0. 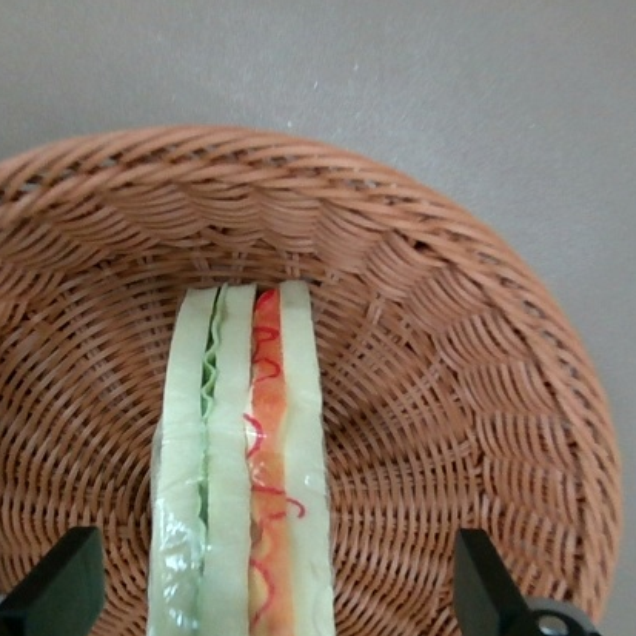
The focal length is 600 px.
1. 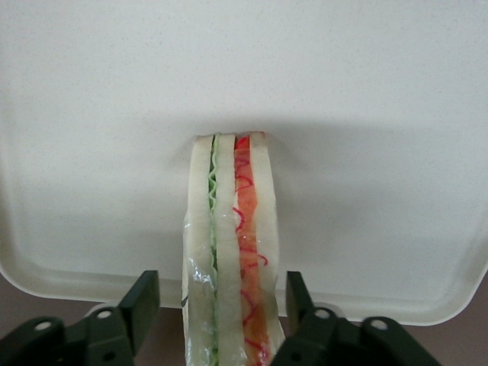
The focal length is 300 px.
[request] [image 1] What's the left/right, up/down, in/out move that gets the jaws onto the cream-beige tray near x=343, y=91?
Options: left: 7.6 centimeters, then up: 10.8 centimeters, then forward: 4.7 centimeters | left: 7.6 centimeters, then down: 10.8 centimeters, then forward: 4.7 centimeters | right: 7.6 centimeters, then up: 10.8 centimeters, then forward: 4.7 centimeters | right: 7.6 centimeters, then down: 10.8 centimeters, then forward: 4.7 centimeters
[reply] right: 7.6 centimeters, then up: 10.8 centimeters, then forward: 4.7 centimeters
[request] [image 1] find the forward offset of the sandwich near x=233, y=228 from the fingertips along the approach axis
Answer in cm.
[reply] 0.7 centimeters
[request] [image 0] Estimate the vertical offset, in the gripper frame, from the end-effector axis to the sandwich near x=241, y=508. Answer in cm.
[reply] Up: 0.5 centimeters
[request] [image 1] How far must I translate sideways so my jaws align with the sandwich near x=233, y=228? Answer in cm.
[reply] Right: 0.5 centimeters
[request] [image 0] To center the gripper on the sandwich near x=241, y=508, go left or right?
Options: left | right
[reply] left
